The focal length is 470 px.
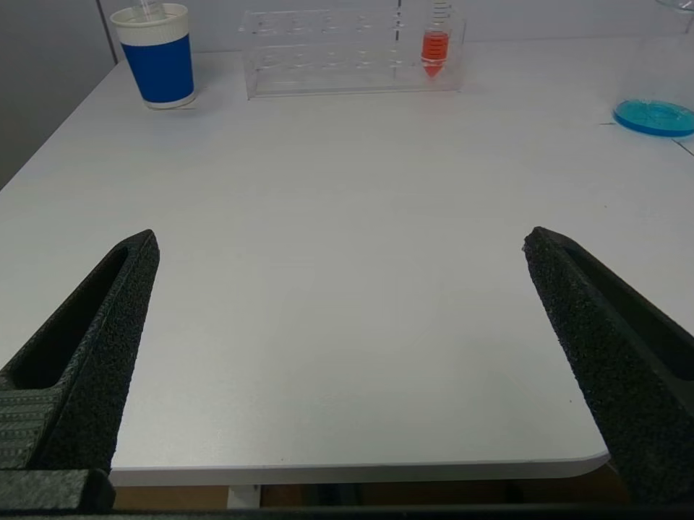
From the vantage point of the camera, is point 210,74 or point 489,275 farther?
point 210,74

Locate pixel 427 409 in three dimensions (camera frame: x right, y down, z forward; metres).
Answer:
(0.040, 0.075, 0.240)

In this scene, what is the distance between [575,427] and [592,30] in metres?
0.634

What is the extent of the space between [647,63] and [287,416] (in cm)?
43.7

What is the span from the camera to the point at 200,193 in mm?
383

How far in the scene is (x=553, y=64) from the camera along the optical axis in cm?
59.6

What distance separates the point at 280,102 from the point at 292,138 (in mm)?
88

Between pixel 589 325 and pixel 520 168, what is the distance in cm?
33.7

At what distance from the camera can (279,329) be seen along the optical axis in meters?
0.277

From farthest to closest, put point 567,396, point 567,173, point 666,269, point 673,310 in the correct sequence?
1. point 567,173
2. point 666,269
3. point 673,310
4. point 567,396

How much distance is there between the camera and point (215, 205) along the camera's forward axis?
37.0cm

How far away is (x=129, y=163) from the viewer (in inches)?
16.58

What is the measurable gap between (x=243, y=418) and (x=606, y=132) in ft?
1.381

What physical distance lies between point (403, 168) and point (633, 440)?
0.344 metres

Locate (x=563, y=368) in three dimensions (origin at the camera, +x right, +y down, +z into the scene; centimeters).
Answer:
(11.5, 5.8, 25.9)

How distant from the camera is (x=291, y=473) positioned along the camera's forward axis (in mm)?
220

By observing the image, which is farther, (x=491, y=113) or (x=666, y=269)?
(x=491, y=113)

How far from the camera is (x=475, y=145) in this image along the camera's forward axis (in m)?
0.440

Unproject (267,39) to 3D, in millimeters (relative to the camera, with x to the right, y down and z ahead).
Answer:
(-112, -308, 639)

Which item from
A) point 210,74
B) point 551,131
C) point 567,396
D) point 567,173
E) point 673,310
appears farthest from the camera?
point 210,74

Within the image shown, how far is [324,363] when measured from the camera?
0.260 meters

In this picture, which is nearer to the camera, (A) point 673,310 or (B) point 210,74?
(A) point 673,310

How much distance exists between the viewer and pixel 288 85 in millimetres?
538
